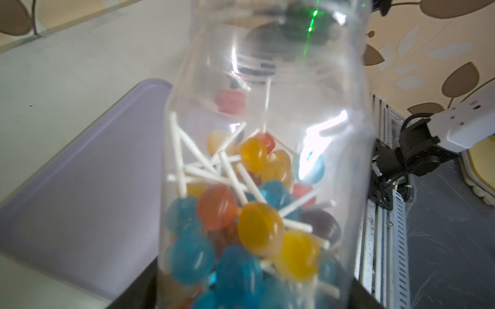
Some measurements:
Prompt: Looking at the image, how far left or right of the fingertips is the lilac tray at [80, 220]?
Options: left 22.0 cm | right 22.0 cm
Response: left 22.0 cm

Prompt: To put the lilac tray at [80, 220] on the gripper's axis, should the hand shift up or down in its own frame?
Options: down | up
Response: down

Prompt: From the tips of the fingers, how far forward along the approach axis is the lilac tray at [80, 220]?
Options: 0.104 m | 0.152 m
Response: 0.104 m

